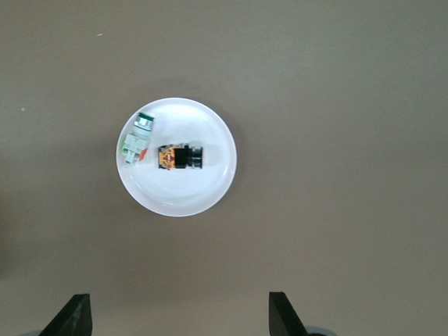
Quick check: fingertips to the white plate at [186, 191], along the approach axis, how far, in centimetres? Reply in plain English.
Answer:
The approach-axis offset between the TCP and the white plate at [186, 191] is 33.1 centimetres.
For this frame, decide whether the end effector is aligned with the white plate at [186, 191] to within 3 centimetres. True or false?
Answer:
true
